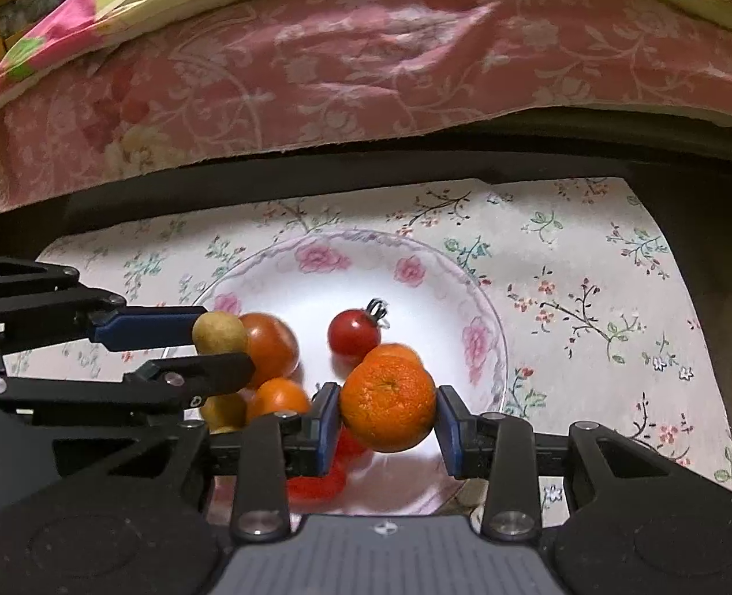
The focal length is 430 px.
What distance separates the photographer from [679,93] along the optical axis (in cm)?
20.3

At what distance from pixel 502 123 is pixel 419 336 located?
0.153m

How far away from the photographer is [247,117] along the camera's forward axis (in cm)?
27.8

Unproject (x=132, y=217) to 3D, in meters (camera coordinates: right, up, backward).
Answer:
(-0.221, 0.074, -0.359)

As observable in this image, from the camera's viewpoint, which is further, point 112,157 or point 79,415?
point 112,157

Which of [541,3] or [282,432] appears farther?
[541,3]

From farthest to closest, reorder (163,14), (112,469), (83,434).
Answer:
(163,14) > (83,434) > (112,469)

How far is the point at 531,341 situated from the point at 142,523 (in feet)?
0.679

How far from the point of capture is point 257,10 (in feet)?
0.806

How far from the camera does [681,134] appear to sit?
233 mm

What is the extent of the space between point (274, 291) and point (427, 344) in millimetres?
99

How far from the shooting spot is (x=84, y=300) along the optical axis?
5.69 inches

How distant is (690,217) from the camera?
27.1 cm

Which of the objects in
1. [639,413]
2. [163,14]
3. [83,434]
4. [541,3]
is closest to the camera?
[83,434]

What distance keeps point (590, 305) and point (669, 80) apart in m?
0.162

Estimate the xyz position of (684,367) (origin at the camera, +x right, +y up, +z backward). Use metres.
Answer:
(0.173, -0.039, -0.186)

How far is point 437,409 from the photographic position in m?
0.132

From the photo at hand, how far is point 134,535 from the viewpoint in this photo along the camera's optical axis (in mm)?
48

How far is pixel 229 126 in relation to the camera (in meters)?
0.283

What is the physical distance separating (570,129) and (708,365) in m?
0.176

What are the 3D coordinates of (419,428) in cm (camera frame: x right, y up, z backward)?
(1.6, -4.1, -13.0)

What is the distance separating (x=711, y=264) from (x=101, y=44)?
0.551 metres

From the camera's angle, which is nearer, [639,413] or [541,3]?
[639,413]
